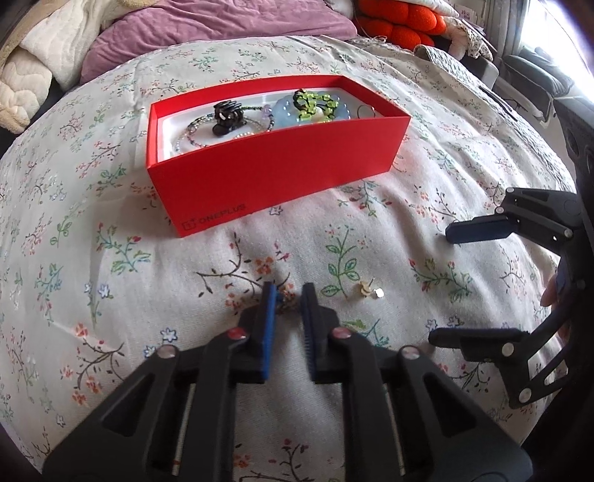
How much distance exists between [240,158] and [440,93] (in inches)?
18.56

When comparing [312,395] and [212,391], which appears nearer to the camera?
[212,391]

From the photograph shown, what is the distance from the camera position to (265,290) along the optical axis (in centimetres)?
10.9

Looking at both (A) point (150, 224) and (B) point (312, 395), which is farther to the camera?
(A) point (150, 224)

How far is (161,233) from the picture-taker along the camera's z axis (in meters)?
0.13

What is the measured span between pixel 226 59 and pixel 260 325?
0.37 meters

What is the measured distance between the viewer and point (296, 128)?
0.11 meters

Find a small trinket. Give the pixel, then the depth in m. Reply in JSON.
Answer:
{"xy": [287, 297], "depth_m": 0.117}

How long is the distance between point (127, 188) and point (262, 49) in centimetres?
33.0

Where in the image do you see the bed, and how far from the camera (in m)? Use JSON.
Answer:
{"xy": [111, 297], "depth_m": 0.099}

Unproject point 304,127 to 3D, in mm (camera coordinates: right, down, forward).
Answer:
(9, -55, 110)

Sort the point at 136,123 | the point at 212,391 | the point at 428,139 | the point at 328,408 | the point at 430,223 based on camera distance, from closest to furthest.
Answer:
the point at 212,391 → the point at 328,408 → the point at 430,223 → the point at 136,123 → the point at 428,139

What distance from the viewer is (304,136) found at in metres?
0.12

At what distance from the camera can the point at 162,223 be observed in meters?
0.13

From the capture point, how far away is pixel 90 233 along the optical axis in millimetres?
119

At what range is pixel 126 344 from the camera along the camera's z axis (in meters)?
0.09

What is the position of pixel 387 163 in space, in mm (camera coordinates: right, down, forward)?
(84, -58, 171)

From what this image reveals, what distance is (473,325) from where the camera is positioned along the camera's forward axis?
102mm

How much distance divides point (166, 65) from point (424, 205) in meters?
0.39
